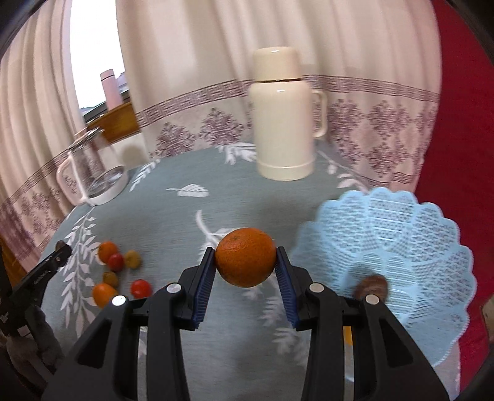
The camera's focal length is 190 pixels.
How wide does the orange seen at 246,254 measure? Looks like 3.7 cm.
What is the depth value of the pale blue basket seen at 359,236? The depth is 20.5 cm.
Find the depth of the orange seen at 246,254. Roughly 10.4 cm.
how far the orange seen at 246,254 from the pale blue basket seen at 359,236 I'd say 17.5 cm.
